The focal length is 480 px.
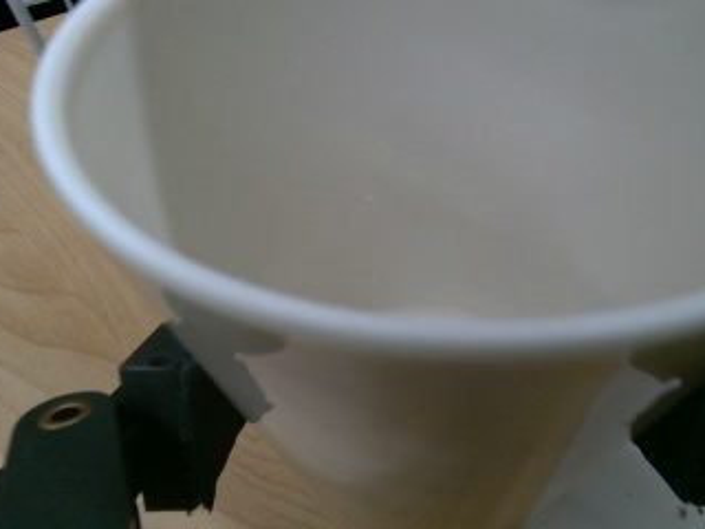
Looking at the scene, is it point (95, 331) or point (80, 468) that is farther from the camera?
point (95, 331)

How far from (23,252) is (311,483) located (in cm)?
16.7

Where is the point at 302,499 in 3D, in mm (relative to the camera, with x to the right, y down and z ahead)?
(-15, 73, 150)

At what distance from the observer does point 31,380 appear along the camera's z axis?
18.0 centimetres

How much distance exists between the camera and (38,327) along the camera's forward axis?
0.637 ft

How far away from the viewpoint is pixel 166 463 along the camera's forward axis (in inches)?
2.81

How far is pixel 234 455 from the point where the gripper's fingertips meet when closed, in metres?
0.091

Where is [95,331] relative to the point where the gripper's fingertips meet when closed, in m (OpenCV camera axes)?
(-0.115, 0.020, 0.081)

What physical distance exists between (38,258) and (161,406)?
7.31 inches

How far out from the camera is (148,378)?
0.070m

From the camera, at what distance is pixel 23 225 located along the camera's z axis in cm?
23.1

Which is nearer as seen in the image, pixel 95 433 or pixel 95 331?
pixel 95 433

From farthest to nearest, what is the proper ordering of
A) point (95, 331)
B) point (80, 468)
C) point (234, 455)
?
point (95, 331) → point (234, 455) → point (80, 468)

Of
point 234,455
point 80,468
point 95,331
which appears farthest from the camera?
point 95,331

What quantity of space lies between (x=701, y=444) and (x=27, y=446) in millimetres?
90

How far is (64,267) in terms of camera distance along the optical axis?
0.214 m

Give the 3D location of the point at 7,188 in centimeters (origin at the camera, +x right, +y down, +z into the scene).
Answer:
(-17.3, -3.8, 25.0)

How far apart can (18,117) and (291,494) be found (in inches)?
10.81

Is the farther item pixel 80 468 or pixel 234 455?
pixel 234 455

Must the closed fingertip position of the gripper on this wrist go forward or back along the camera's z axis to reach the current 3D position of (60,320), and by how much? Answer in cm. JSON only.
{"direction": "forward", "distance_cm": 8.4}

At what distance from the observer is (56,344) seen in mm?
189

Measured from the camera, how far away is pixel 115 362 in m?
0.183

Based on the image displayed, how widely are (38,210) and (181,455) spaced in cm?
21.7

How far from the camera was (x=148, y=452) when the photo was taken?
7.1cm

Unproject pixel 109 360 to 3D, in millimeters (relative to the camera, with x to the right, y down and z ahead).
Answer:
(-91, 36, 184)
